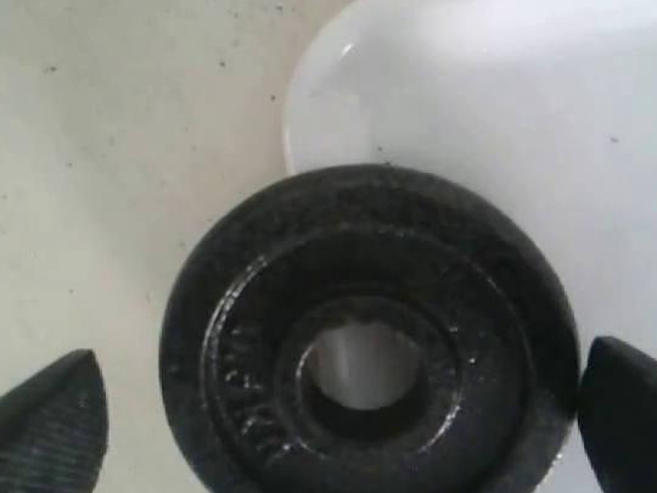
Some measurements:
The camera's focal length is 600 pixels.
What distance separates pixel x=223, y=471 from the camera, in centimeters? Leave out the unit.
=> 13.4
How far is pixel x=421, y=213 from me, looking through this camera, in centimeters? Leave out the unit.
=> 11.6
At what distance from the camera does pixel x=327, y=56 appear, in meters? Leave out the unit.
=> 0.130
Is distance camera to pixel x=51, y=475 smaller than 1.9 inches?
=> no
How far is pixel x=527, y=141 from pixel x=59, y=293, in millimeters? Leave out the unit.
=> 132
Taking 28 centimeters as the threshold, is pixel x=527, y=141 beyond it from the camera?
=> no
